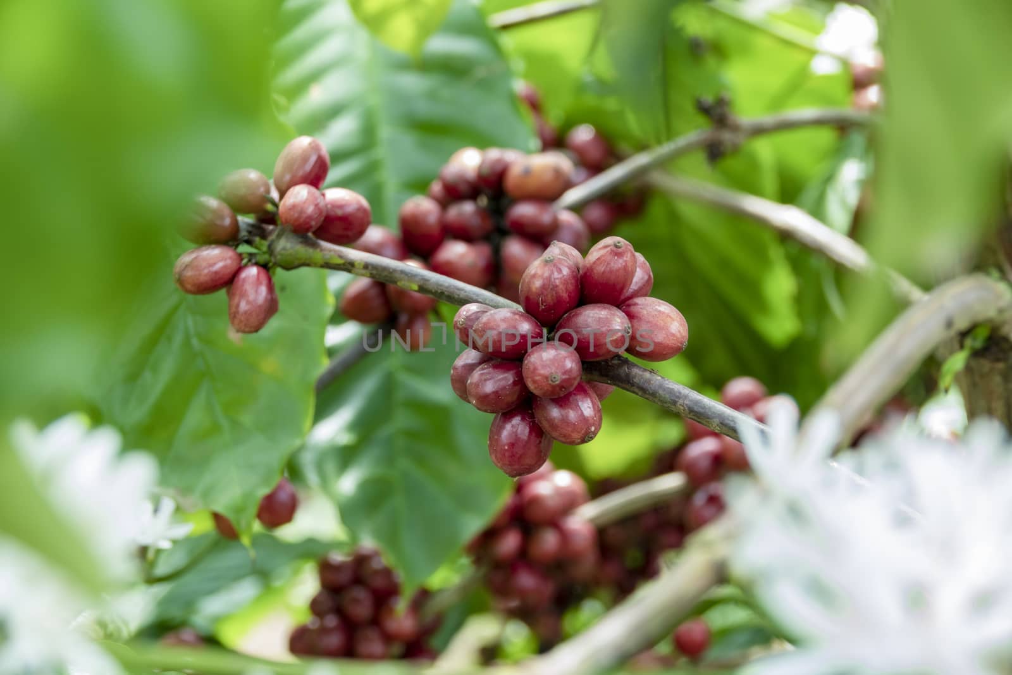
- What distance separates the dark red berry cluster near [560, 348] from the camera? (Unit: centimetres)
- 21.6 centimetres
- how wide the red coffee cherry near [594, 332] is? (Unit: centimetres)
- 1.2 centimetres
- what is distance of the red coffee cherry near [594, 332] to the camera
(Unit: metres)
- 0.217 metres
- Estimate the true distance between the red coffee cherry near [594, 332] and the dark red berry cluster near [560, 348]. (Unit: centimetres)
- 0.6 centimetres
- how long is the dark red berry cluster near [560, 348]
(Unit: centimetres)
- 4.3 centimetres
